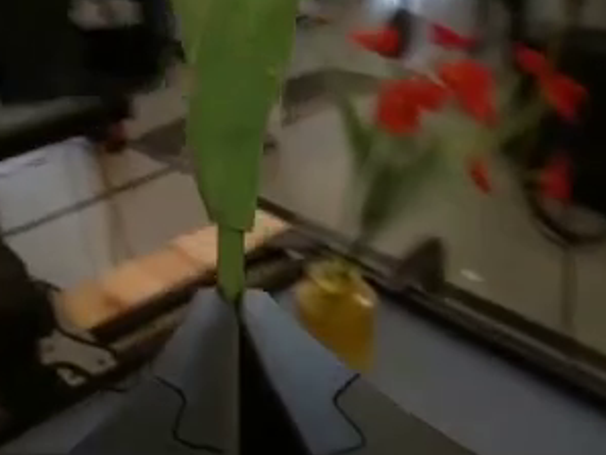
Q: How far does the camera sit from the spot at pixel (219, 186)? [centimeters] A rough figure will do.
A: About 11 centimeters from the camera.
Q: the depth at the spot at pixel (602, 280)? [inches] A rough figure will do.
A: Estimated at 89 inches.
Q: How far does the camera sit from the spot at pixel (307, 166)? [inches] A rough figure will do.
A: Estimated at 122 inches.
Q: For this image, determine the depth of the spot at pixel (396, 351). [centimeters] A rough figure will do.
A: Maybe 68 centimeters.
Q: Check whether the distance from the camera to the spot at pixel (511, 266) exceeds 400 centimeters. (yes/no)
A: no
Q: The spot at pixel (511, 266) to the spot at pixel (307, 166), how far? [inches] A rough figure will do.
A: Roughly 42 inches.
